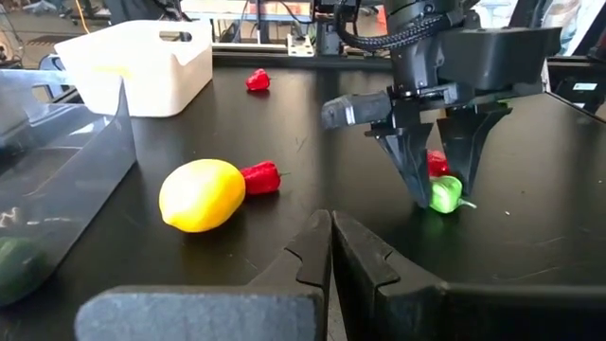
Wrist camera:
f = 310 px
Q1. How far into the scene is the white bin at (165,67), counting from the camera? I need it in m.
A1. 0.359 m.

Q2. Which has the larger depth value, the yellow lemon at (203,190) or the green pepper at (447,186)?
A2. The green pepper.

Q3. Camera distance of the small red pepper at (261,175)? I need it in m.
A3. 0.259 m.

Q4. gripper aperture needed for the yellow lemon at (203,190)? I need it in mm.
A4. 60 mm.

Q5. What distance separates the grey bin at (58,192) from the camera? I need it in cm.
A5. 19.4 cm.

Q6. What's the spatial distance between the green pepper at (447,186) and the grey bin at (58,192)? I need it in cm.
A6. 28.0 cm.

